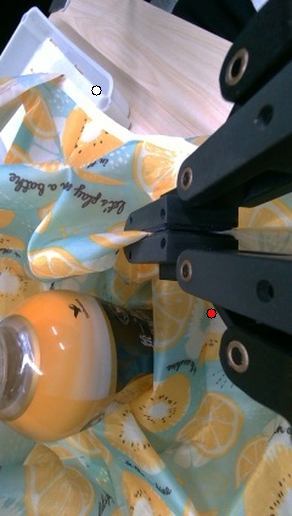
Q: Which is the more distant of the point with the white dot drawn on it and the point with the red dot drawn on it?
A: the point with the white dot drawn on it
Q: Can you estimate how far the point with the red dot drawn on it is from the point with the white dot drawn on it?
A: 31.6 centimetres
